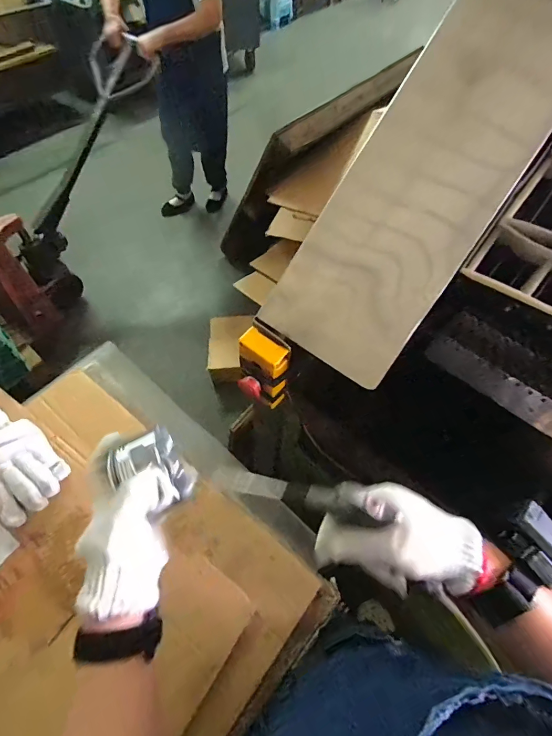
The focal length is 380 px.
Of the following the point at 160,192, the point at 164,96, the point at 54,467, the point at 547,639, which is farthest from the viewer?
the point at 160,192

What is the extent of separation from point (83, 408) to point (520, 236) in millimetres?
708

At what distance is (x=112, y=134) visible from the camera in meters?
1.780

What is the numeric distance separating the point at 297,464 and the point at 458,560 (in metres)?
0.487

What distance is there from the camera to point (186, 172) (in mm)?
2114

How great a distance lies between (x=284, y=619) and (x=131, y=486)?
0.281 meters

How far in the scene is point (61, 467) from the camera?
1.802ft

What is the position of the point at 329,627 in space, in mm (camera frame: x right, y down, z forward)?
(63, 312, 477)

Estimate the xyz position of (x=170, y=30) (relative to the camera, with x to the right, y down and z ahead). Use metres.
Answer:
(-0.400, -1.277, 1.381)

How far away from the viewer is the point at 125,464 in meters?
0.359

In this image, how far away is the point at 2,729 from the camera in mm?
408

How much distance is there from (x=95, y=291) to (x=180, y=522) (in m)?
1.557

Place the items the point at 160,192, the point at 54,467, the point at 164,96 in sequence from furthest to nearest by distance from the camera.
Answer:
the point at 160,192 → the point at 164,96 → the point at 54,467

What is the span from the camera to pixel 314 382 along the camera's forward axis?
778 mm

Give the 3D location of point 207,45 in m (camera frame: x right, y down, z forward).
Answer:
(-0.316, -1.478, 1.679)

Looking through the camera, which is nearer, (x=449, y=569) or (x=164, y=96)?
(x=449, y=569)

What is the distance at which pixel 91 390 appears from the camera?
2.094 ft

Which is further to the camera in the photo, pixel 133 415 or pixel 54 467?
pixel 133 415

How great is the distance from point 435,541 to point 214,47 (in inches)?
84.89

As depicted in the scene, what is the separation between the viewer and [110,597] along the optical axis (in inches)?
12.31

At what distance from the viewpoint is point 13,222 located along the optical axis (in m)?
1.464

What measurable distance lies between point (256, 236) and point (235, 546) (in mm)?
1433

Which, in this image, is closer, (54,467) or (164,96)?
(54,467)
